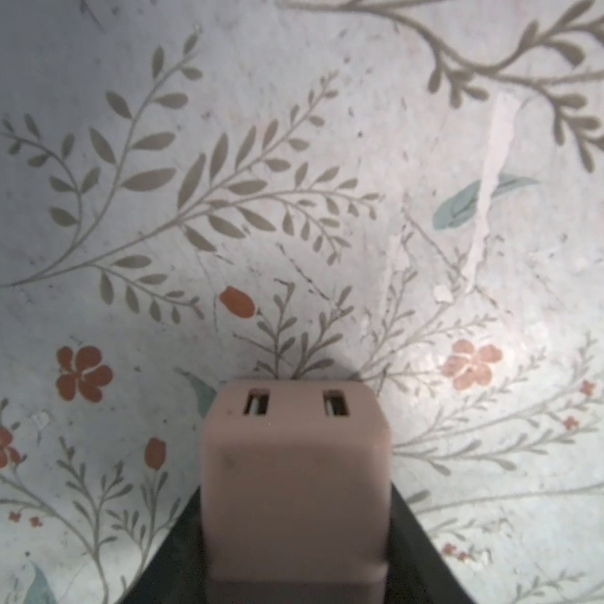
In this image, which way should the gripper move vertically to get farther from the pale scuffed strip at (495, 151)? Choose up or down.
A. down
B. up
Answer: A
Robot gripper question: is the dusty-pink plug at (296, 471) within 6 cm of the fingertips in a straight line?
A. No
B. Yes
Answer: B
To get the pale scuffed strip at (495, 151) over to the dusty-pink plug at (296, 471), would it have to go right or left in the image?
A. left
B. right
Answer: A
